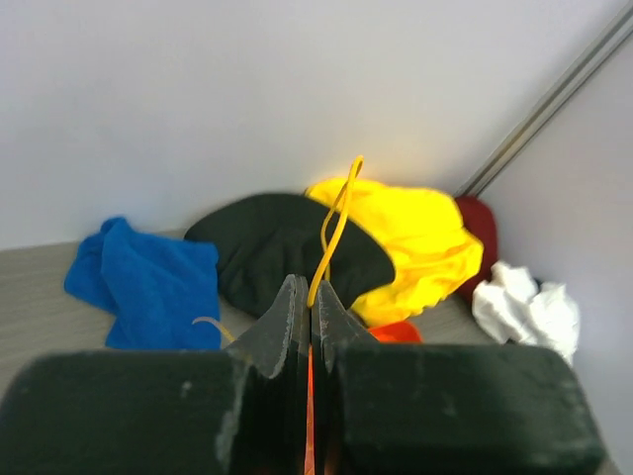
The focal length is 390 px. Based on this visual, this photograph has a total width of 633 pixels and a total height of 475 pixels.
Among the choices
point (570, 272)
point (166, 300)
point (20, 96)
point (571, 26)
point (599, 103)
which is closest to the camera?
point (20, 96)

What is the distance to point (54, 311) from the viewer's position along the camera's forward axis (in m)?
0.47

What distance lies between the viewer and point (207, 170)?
51.2cm

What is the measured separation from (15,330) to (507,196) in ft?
2.66

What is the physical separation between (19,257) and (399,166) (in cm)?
57.3

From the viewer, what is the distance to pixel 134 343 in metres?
0.46

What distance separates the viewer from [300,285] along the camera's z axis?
13.1 cm

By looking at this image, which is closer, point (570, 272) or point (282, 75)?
point (282, 75)

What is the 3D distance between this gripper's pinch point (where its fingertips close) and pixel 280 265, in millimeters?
379

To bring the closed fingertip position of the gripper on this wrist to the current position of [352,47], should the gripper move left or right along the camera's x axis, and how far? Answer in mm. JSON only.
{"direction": "right", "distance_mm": 43}

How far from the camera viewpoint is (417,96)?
1.766 ft

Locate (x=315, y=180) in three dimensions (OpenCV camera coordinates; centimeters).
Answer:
(-0.4, -9.3, 61.5)

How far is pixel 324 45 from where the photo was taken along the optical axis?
420mm

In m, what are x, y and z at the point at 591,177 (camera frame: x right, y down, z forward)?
(0.441, -0.099, 0.617)

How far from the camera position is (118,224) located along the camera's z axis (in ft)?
1.67

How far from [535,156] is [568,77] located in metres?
0.14

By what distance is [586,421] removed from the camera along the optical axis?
0.102 ft

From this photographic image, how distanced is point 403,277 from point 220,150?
0.34 metres

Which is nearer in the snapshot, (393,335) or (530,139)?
(393,335)

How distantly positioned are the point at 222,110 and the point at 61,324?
1.059 ft

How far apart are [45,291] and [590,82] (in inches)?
32.95

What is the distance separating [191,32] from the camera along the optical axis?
14.11 inches

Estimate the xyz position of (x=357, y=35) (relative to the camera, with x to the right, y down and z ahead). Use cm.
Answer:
(4.4, -22.4, 42.4)

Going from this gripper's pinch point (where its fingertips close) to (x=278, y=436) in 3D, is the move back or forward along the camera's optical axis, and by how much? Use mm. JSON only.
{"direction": "back", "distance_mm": 92}

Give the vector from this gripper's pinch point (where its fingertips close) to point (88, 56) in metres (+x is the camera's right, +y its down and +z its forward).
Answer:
(-0.201, -0.181, 0.194)

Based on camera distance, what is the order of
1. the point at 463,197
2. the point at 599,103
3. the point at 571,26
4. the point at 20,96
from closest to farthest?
the point at 20,96 < the point at 571,26 < the point at 599,103 < the point at 463,197

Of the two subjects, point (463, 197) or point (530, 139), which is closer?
point (530, 139)
